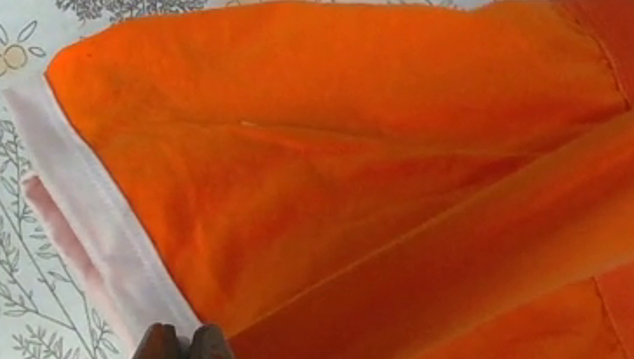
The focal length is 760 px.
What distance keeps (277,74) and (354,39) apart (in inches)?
1.14

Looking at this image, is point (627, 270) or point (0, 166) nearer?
point (0, 166)

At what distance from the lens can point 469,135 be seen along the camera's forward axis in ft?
0.89

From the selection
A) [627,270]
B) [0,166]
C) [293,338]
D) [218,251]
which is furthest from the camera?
[627,270]

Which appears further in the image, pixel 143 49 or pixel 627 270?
pixel 627 270

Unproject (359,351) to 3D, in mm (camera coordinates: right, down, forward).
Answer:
(9, 40, 174)

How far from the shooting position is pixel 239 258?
0.825 feet

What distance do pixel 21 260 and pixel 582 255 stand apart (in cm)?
20.0

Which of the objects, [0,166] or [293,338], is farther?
[0,166]

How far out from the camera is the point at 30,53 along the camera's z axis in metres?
0.29

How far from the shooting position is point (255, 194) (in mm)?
257

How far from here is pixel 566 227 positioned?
0.19 m

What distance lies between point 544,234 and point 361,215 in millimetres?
80

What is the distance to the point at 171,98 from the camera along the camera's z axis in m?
0.26

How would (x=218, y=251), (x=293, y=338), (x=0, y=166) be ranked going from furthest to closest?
(x=0, y=166) → (x=218, y=251) → (x=293, y=338)

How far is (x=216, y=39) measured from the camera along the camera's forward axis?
270mm

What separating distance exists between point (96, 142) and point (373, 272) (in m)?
0.12

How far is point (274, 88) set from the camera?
0.872 feet

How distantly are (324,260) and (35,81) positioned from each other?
0.412ft

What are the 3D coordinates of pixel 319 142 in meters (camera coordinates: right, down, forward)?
(0.000, -0.012, 0.264)

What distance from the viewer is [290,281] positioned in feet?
0.83

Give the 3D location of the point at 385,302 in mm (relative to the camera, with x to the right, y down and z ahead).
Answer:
(15, 29, 179)

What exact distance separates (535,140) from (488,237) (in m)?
0.09
